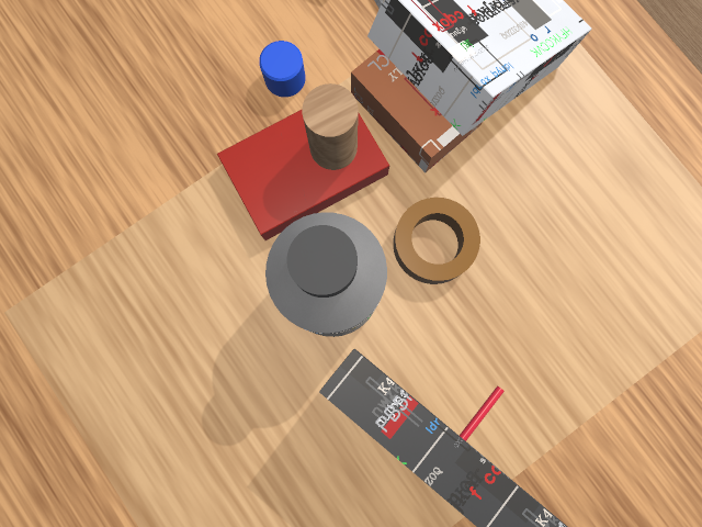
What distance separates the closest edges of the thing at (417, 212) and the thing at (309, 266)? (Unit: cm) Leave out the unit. 1.6
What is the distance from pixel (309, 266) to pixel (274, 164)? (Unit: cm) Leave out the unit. 13.3
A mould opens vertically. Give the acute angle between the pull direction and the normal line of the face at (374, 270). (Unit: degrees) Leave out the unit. 55
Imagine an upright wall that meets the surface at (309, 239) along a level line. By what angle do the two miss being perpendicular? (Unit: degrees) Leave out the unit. 0
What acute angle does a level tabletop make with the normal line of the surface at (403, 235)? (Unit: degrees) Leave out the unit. 90
